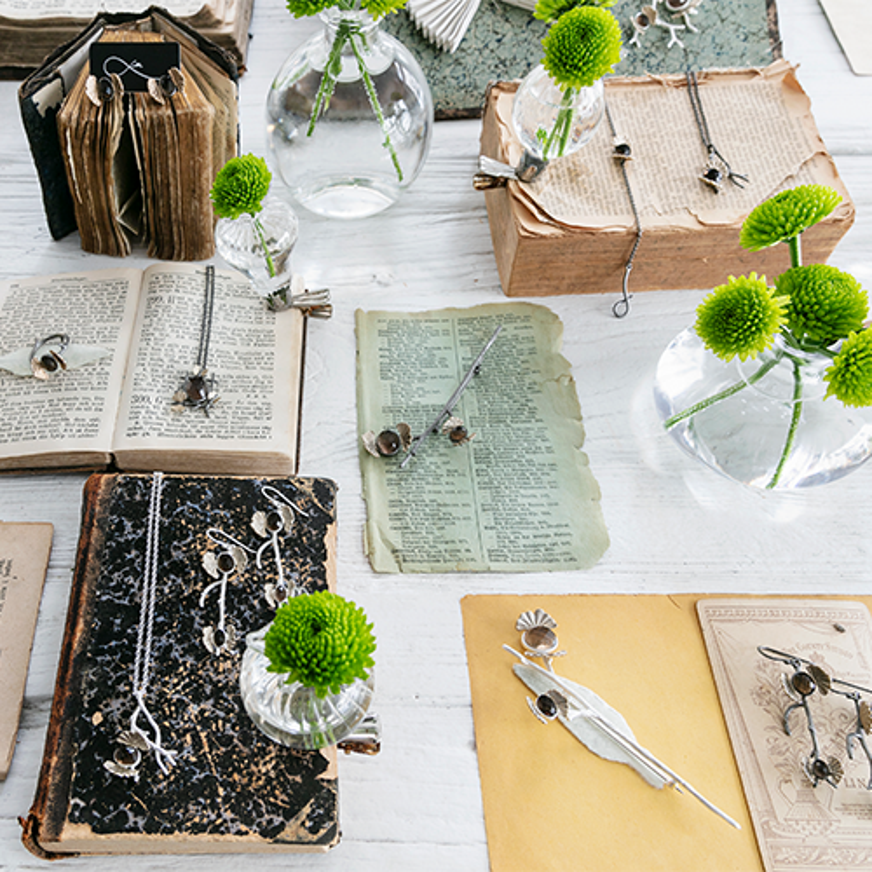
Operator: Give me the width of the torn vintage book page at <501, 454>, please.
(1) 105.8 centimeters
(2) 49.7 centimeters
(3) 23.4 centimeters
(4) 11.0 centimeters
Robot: (4) 11.0 centimeters
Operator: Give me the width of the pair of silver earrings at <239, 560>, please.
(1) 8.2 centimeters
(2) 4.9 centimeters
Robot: (2) 4.9 centimeters
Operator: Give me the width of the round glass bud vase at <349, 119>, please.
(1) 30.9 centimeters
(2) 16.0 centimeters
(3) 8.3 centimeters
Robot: (3) 8.3 centimeters
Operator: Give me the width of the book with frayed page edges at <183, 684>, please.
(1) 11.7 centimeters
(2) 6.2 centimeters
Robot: (1) 11.7 centimeters
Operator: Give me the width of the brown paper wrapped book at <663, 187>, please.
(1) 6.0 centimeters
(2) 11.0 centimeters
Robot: (2) 11.0 centimeters
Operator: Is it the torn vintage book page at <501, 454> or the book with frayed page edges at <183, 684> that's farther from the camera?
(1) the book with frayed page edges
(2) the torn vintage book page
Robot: (2) the torn vintage book page
